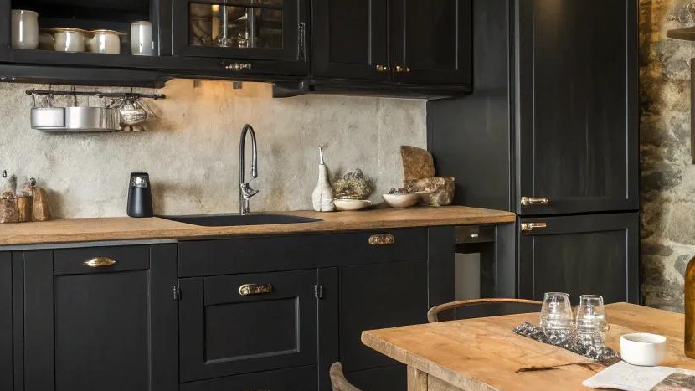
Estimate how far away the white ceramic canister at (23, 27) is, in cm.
335.9
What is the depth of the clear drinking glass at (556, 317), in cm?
220.7
